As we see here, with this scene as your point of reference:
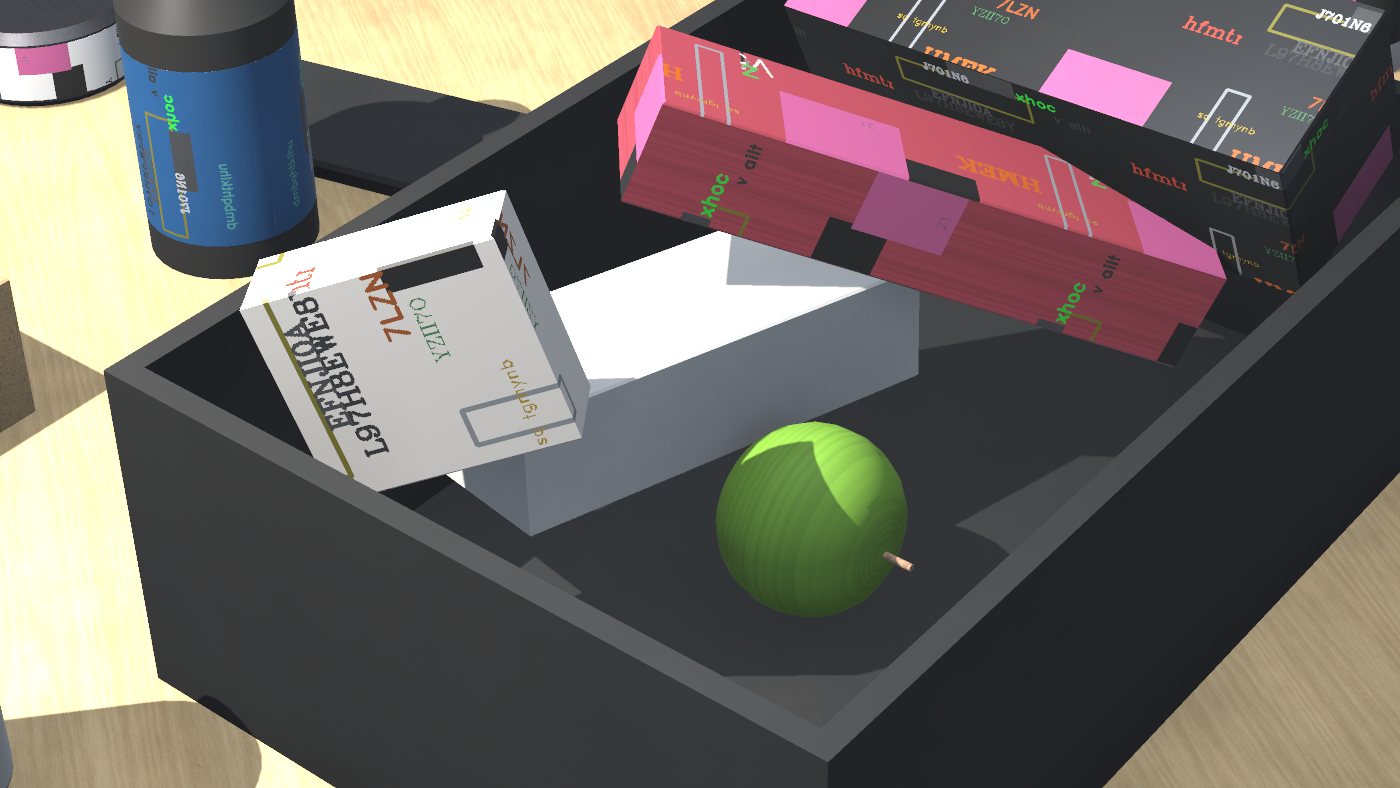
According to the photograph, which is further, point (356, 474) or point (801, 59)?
point (801, 59)

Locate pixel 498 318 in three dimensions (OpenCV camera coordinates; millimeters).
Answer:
(-56, -21, 740)

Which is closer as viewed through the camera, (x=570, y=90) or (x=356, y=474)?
(x=356, y=474)

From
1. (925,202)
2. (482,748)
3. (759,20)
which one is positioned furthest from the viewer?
(759,20)

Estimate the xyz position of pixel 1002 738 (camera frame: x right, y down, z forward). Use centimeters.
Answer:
(8.2, 9.3, 71.4)

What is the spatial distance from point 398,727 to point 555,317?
12.6cm

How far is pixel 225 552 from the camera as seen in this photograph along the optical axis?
2.524 ft

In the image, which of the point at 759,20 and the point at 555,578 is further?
the point at 759,20

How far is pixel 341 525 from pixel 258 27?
0.30 metres

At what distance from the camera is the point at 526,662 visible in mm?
695

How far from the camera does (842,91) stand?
33.65 inches

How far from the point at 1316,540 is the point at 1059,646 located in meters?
0.18

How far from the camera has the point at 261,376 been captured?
808 millimetres

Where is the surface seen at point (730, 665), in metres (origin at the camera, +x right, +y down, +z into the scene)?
(0.010, 0.086, 0.833)

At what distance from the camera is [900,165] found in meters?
0.83

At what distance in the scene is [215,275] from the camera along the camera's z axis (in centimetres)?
101.6

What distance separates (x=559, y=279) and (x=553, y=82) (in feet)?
0.79

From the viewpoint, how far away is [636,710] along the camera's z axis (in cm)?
67.3

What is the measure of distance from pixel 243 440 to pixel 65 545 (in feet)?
0.59

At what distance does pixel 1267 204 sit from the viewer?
2.699ft

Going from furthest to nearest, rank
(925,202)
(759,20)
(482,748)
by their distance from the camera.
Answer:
(759,20) > (925,202) > (482,748)

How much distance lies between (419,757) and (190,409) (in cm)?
11.8

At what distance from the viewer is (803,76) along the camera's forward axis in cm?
85.3
